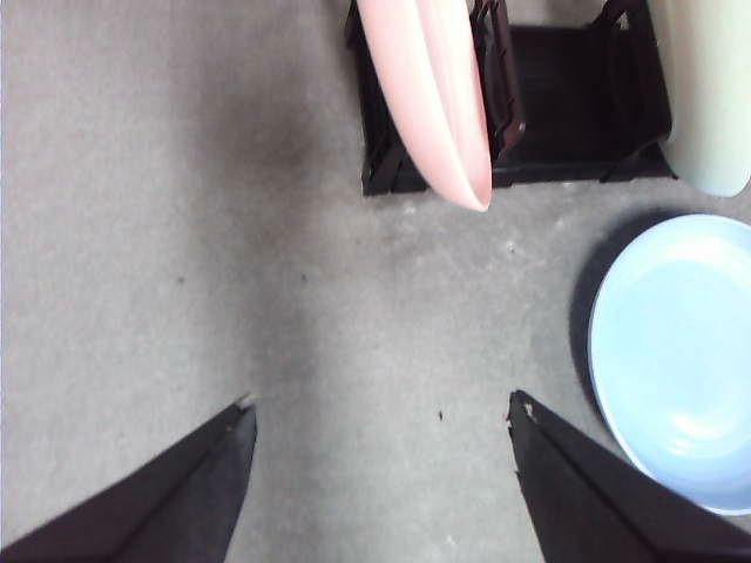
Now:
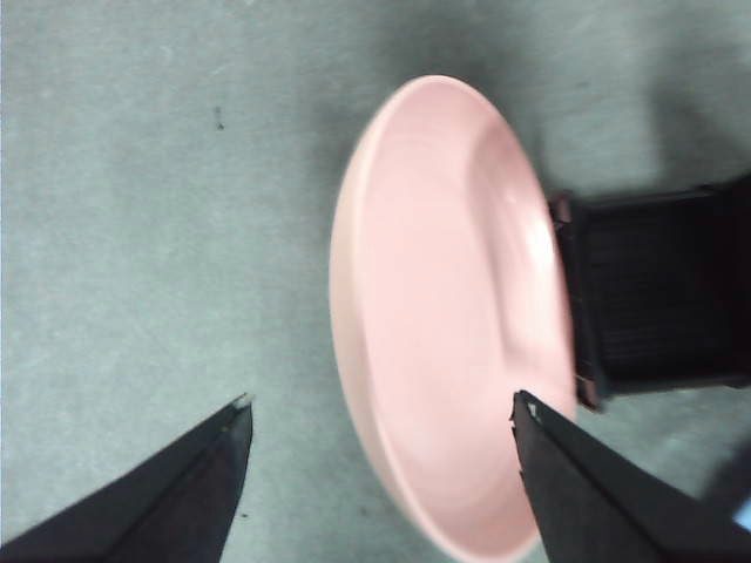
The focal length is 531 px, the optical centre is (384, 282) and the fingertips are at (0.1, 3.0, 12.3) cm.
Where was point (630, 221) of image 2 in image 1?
[527, 45]
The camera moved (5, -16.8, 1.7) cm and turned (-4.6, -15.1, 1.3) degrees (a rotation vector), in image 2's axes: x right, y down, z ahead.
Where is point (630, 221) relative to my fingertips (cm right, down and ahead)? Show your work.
Match in image 1: (527, 45)
Lens distortion: small
Without the rotation = (527, 45) rotated by (4.6, 15.1, -1.3) degrees = (696, -46)
Disparity in y = -46 - 221 = -267 px
Pixels from centre = -46 - 282 = -328 px
Depth = (focal length * move down - pixels from centre * move ahead) / disparity = (531 * (-16.8) - (-328) * 1.7) / (-267) = (-8920.8 - (-557.6)) / (-267) = -8363.2 / (-267) = 31.3 cm
Right of the camera = (x - centre x) * depth / focal length = (630 - 384) * 31.3 / 531 = 14.5 cm
Down from the camera = (y - centre y) * depth / focal length = (221 - 282) * 31.3 / 531 = -3.6 cm
From the fingertips = (right, down, depth) - fingertips = (14.5, -3.6, 31.3) - (0.1, 3.0, 12.3) = (14.4, -6.6, 19.0) cm
Is that point where the fingertips would close? no
